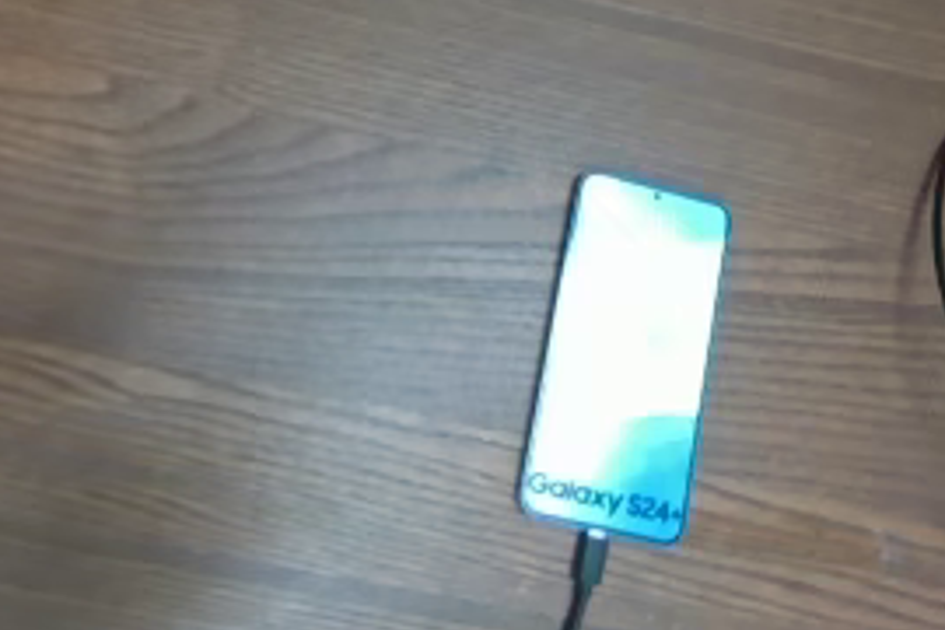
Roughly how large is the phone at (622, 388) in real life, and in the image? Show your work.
Actual size ≈ 15.7 cm
Edges: (597, 528), (660, 187)
Size in pixels = sqrt((660 - 597)^2 + (528 - 187)^2) = 347 px
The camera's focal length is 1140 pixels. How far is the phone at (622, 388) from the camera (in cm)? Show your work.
Depth = focal length * actual size / size in pixels = 1140 * 15.7 / 347 = 51.6 cm
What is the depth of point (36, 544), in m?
0.467
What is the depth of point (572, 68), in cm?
55.1
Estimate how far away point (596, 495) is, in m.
0.498
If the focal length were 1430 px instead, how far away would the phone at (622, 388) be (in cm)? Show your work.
Depth = focal length * actual size / size in pixels = 1430 * 15.7 / 347 = 64.7 cm
